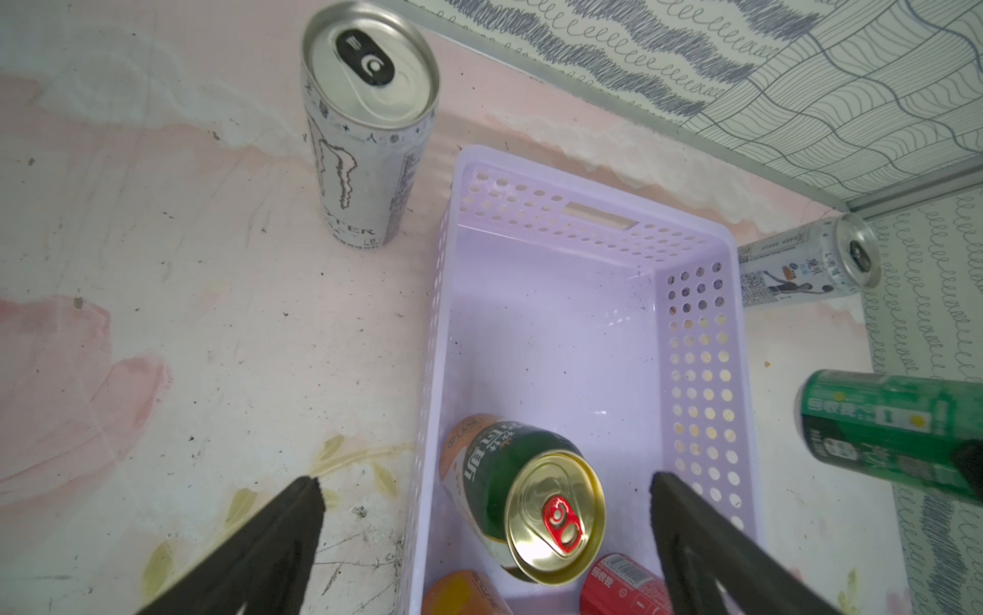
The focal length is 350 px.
the dark green-white can at <531, 495> in-plane gripper correction = 22 millimetres right and 61 millimetres down.
